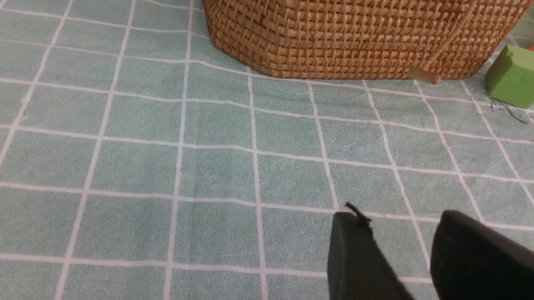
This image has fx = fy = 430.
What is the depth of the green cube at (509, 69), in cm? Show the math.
True size: about 5.1 cm
Endpoints: (509, 44), (509, 104)
Size in the image = 104 - 44 = 60 px
Distance = focal length * true size / size in the image = 430 * 5.1 / 60 = 36.5 cm
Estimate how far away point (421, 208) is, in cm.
26.8
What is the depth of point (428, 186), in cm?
28.3
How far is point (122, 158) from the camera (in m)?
0.249
